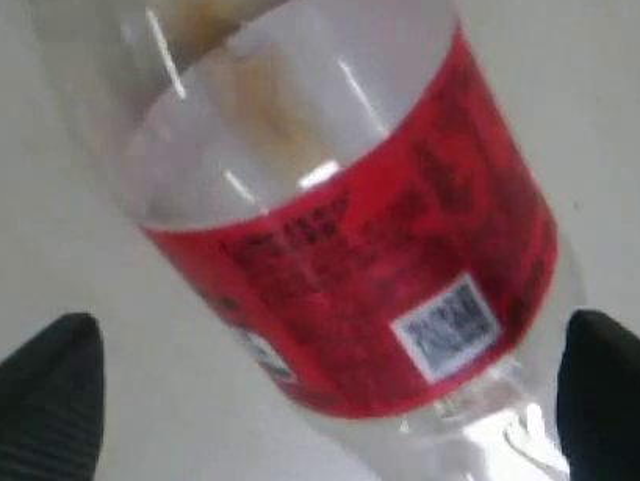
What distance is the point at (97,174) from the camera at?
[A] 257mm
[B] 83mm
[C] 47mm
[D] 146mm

D

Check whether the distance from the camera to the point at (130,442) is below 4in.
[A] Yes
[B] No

B

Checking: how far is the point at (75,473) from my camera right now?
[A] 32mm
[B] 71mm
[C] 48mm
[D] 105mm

D

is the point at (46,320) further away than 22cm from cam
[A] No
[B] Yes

A

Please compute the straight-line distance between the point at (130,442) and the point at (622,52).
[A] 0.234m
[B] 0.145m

B

